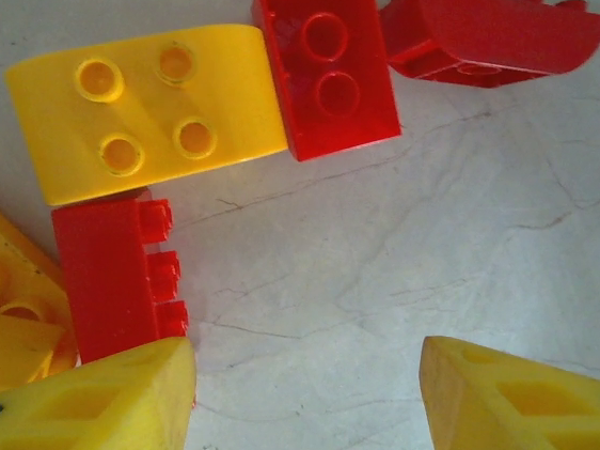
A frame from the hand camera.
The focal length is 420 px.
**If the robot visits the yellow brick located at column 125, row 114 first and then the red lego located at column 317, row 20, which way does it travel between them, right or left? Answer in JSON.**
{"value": "right"}

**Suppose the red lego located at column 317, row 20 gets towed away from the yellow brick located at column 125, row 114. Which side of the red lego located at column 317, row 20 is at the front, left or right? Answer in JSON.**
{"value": "right"}

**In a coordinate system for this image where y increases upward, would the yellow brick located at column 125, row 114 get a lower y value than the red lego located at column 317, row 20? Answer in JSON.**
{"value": "yes"}

